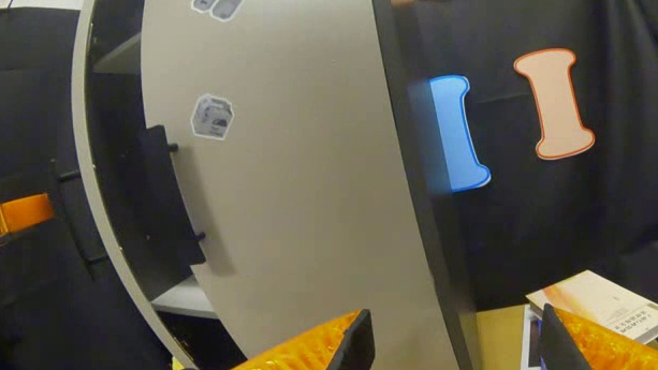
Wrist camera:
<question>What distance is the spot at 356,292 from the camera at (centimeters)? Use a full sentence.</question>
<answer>The z-distance from the camera to the spot at 356,292 is 31.1 cm.</answer>
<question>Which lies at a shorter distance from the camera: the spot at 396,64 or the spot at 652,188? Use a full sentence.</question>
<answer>Measured from the camera, the closer of the spot at 396,64 and the spot at 652,188 is the spot at 396,64.</answer>
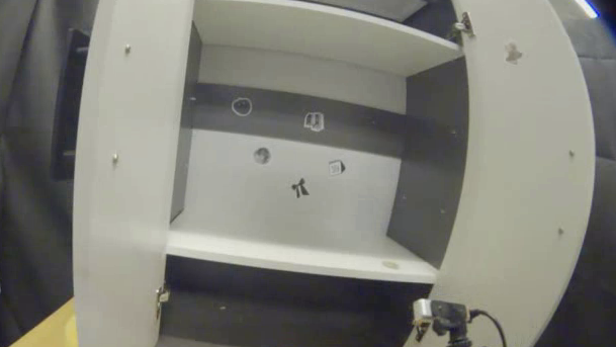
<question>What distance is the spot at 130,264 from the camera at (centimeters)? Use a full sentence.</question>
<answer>The z-distance from the camera to the spot at 130,264 is 27.2 cm.</answer>
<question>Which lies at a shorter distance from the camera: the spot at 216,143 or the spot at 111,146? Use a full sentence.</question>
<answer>Measured from the camera, the closer of the spot at 216,143 and the spot at 111,146 is the spot at 111,146.</answer>
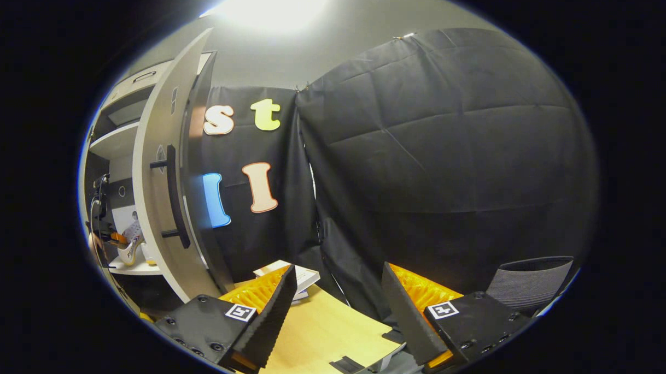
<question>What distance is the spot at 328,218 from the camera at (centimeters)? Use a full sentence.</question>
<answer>The z-distance from the camera to the spot at 328,218 is 100.5 cm.</answer>
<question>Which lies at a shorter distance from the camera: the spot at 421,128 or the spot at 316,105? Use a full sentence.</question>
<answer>Measured from the camera, the closer of the spot at 421,128 and the spot at 316,105 is the spot at 421,128.</answer>
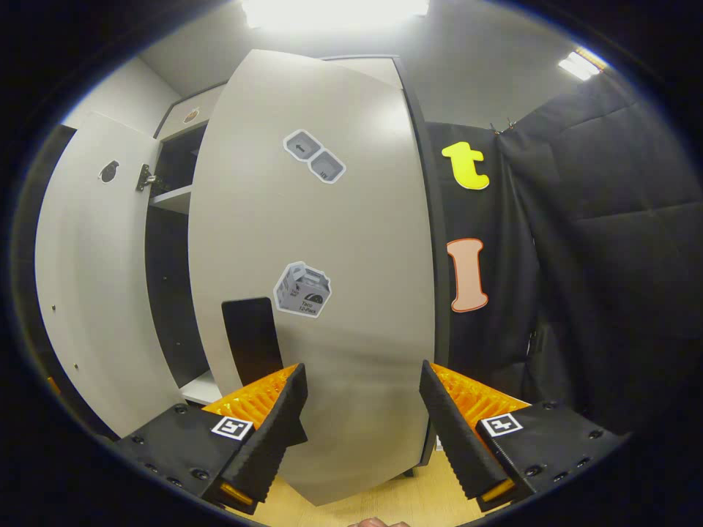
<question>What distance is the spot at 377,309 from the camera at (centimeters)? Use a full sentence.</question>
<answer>The z-distance from the camera to the spot at 377,309 is 25.3 cm.</answer>
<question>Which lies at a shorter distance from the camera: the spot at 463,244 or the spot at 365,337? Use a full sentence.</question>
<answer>Measured from the camera, the closer of the spot at 463,244 and the spot at 365,337 is the spot at 365,337.</answer>
